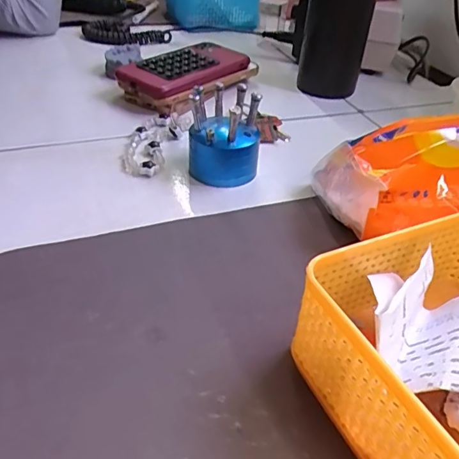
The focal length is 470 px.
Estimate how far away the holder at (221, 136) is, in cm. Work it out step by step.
Edge pixels: (219, 85), (219, 187)
Physical span ≈ 8.4 cm
Apparent span = 187 - 85 = 102 px
Depth = focal length × physical span / apparent span = 470 × 8.4 / 102 = 38.7 cm
